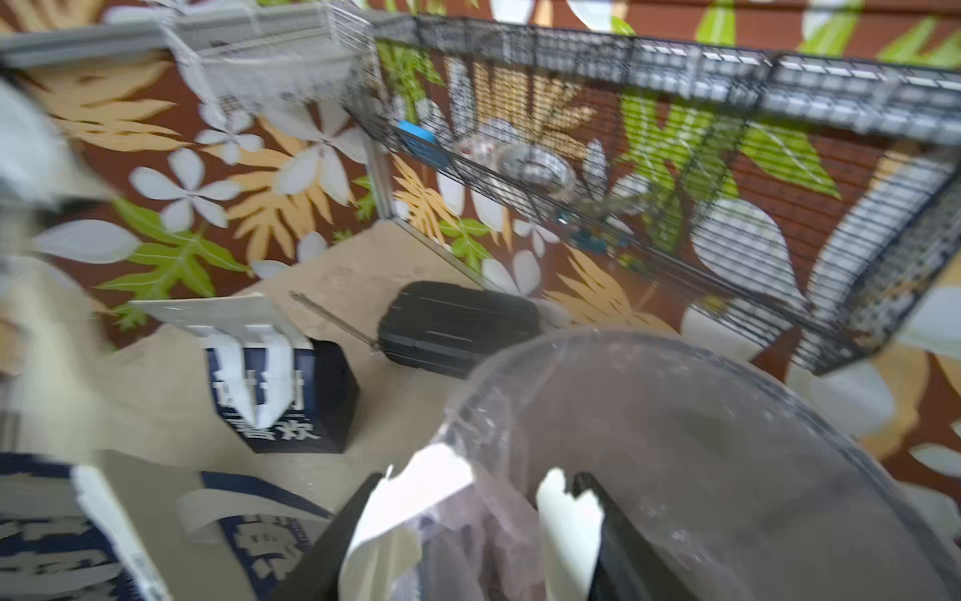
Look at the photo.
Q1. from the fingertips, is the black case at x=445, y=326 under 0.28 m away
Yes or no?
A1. No.

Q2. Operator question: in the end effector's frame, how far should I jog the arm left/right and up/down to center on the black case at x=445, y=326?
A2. Left 0.054 m; down 0.179 m.

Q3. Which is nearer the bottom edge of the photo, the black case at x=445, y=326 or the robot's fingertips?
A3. The robot's fingertips.

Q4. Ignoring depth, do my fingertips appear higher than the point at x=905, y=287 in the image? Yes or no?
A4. No.

